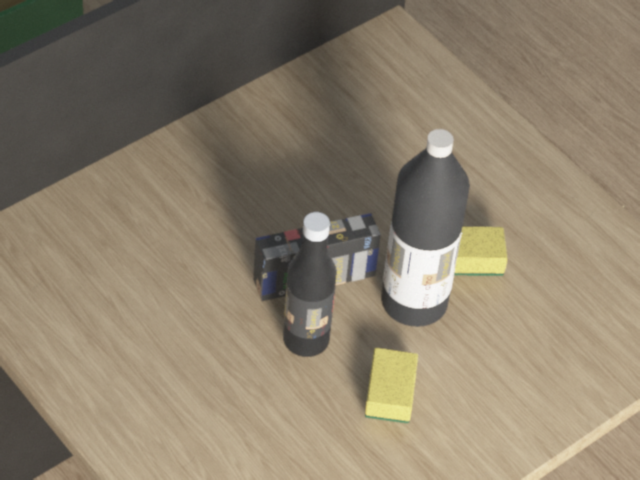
Q1. Between the box at x=344, y=247 and the bottle at x=425, y=234, what's the distance in meters?
A1. about 0.16 m

Q2. Please tell me the depth of the box at x=344, y=247 as seen from the camera. In meters, please.
A2. about 2.41 m

Q3. depth from camera for the spot at pixel x=194, y=233
In meters, please.
A3. about 2.51 m

